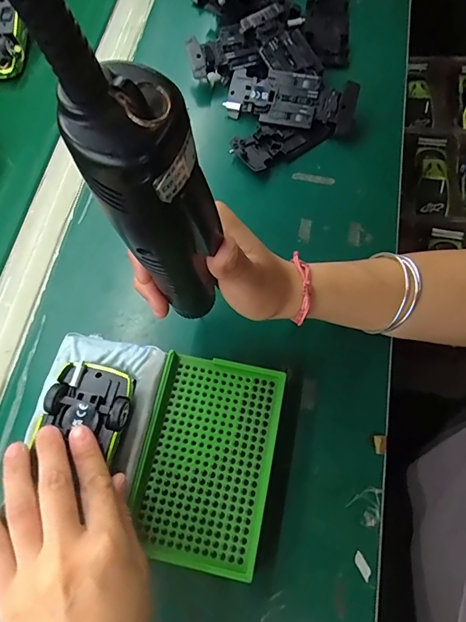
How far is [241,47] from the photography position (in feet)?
1.407

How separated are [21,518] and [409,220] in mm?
531

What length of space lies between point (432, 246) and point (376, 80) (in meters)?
0.220

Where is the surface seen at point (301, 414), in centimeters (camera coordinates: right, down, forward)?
(5.3, 8.1, 32.5)

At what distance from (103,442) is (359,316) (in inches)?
7.84

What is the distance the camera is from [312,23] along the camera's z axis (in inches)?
18.47

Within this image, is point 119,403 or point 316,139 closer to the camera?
point 119,403

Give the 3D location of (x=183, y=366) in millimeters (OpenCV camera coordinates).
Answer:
(-39, 44, 327)

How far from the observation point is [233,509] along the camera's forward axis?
0.948 ft

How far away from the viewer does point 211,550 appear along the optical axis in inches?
11.00

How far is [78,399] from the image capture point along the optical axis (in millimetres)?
281

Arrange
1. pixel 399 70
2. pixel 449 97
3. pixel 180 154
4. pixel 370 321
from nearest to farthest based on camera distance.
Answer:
pixel 180 154 < pixel 370 321 < pixel 399 70 < pixel 449 97

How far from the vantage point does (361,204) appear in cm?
38.9

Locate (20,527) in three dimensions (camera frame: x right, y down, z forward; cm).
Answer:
(-11.3, 11.5, 22.2)

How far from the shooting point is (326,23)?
1.546ft

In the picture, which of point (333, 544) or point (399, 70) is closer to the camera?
point (333, 544)

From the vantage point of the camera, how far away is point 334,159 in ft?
1.327

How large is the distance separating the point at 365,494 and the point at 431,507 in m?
0.056

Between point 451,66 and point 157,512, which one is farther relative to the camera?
point 451,66

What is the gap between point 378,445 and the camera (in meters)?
0.312

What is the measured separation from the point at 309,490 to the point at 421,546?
0.102 meters

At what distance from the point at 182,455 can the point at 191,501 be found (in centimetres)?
3.1

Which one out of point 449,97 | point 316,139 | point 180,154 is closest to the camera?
point 180,154
